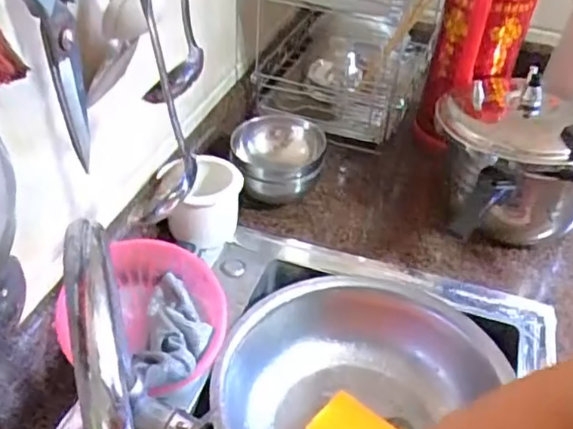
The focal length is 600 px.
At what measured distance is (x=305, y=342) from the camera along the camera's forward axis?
785mm

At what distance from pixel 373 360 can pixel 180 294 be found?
282mm

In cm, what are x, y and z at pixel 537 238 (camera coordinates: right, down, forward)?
(35.6, 3.4, 84.7)

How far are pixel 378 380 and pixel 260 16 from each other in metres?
0.596

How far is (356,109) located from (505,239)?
0.303 metres

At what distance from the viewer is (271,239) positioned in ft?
2.785

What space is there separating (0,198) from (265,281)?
1.565ft

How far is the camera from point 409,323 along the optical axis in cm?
77.8

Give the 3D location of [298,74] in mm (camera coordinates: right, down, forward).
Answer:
(22, -253, 1090)

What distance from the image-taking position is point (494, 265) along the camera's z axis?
83.1 cm

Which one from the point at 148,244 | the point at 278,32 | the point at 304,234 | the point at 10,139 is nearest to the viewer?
the point at 10,139

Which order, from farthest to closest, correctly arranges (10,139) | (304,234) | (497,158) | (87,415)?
(304,234) → (497,158) → (10,139) → (87,415)

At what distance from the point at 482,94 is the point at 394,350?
1.263 ft

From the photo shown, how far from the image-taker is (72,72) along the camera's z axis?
0.371m

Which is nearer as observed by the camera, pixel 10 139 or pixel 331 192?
pixel 10 139

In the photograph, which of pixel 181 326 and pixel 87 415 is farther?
pixel 181 326

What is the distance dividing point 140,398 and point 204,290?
171mm

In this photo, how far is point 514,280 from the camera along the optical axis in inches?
32.24

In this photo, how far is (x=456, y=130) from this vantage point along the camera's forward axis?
820 mm

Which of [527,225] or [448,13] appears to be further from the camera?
[448,13]

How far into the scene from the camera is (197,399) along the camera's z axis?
2.085 ft

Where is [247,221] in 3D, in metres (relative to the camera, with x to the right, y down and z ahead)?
(-0.056, 0.010, 0.868)

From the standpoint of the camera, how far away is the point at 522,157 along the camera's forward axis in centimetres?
74.9
